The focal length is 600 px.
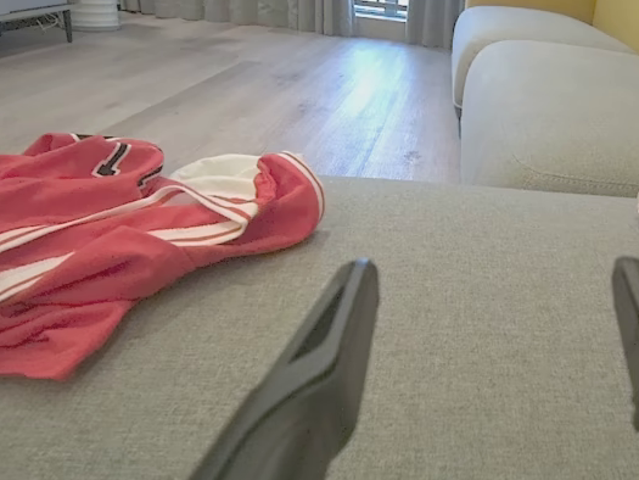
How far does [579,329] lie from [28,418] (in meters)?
0.246

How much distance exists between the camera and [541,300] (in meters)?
0.314

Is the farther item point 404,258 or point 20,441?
point 404,258

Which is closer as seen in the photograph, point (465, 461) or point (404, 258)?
point (465, 461)

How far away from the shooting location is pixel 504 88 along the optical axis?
1032mm

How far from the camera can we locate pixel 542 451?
0.749 ft

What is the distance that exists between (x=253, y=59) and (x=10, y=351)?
277.5 cm

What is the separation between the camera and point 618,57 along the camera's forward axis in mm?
1332

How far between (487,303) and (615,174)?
0.437 meters

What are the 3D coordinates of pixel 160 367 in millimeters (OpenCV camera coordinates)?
(-67, 56, 290)

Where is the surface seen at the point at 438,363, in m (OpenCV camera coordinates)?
(0.055, 0.058, 0.276)

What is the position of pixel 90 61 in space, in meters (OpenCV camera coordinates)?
(-0.880, -0.713, 2.673)

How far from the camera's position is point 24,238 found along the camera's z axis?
1.097 ft

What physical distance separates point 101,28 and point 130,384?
336.1cm

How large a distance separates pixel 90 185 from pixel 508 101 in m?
0.739

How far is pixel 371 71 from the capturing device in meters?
2.863

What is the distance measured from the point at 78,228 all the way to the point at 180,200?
57 mm

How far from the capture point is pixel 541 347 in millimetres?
280

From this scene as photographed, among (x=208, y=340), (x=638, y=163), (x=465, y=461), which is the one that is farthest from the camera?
(x=638, y=163)

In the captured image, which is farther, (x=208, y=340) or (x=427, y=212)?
(x=427, y=212)

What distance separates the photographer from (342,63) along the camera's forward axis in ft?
9.766

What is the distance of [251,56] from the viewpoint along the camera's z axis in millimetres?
2978

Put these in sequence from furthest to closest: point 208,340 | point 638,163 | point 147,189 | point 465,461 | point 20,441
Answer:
point 638,163, point 147,189, point 208,340, point 20,441, point 465,461
